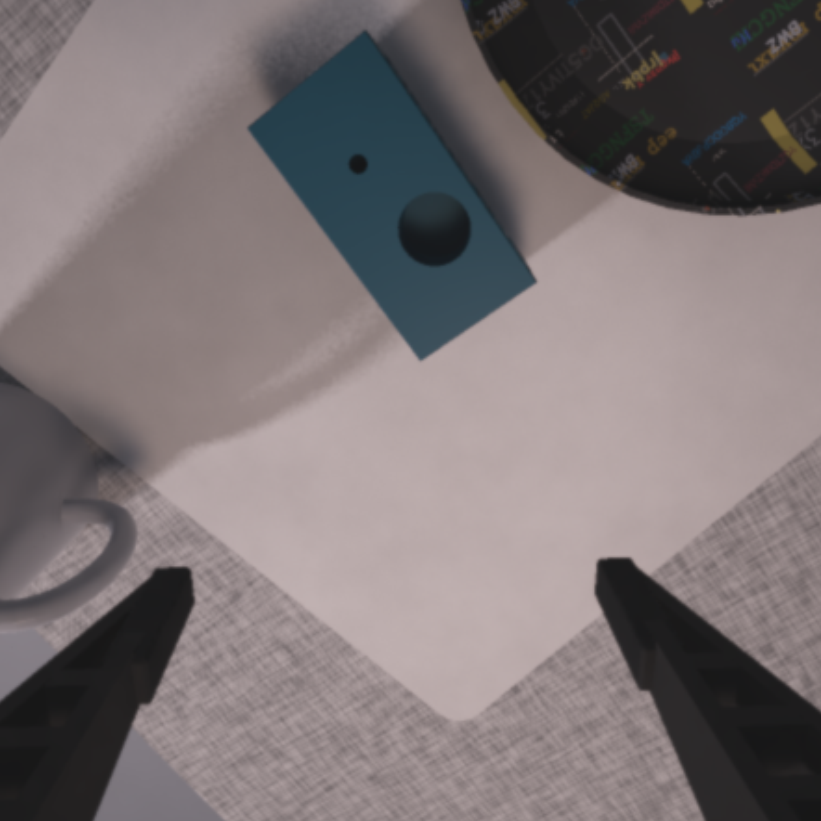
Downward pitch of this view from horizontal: 69°
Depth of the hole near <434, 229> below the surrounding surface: 0.021 metres
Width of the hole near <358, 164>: 0.006 metres
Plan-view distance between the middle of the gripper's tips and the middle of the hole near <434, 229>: 0.044 metres
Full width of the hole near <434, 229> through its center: 0.023 metres
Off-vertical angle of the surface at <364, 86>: 90°
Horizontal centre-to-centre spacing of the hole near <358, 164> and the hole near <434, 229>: 0.031 metres
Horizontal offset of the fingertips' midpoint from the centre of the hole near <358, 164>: 0.067 metres
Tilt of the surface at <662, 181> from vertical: 51°
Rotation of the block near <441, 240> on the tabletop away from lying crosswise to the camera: 54°
